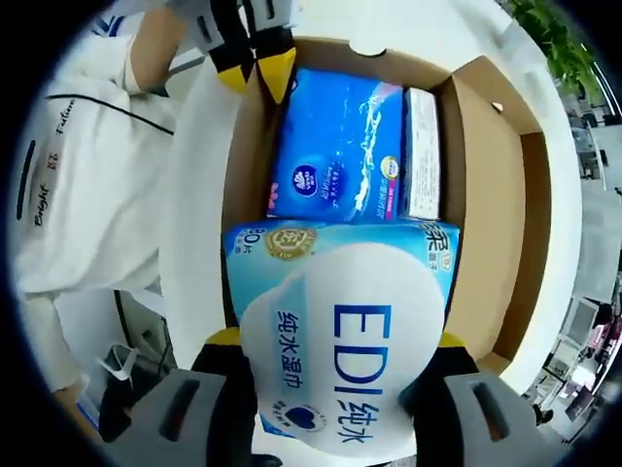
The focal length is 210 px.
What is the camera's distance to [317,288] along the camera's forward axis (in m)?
0.06

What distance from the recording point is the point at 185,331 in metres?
0.20

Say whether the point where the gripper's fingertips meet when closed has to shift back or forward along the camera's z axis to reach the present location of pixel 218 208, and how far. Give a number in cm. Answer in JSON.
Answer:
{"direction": "forward", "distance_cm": 6.3}

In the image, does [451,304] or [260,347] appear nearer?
[260,347]

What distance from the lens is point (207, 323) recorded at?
19.9cm

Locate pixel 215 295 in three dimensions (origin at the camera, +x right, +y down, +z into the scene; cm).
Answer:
(-12.6, 6.5, 19.8)

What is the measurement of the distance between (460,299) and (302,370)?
12.7 cm

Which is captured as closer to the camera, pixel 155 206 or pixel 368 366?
pixel 368 366

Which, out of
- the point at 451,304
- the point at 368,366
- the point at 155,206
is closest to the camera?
the point at 368,366

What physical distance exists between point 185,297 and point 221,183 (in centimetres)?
14.1

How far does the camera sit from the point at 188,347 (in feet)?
0.65

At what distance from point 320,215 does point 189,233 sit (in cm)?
15.7

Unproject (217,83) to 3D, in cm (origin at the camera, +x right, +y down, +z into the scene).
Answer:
(-13.8, -19.2, 17.2)

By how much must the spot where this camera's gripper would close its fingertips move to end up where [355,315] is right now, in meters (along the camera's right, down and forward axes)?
(-0.003, -0.031, -0.068)

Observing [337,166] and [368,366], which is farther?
[337,166]

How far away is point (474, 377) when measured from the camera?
0.05 meters

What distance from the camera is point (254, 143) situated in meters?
0.13

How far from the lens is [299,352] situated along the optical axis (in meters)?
0.06

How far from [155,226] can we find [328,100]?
0.833ft

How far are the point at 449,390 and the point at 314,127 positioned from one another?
0.543 feet

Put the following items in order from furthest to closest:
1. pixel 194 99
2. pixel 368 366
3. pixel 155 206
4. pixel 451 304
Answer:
pixel 155 206
pixel 194 99
pixel 451 304
pixel 368 366

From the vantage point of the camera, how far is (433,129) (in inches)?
5.36

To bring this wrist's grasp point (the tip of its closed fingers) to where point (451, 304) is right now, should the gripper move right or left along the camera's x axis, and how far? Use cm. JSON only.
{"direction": "right", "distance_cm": 7.8}

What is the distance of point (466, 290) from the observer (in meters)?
0.13

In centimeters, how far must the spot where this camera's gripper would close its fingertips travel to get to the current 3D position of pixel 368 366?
7.0

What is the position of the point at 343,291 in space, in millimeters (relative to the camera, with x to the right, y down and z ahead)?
(5, 17, 61)

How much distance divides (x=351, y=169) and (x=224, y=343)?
0.13m
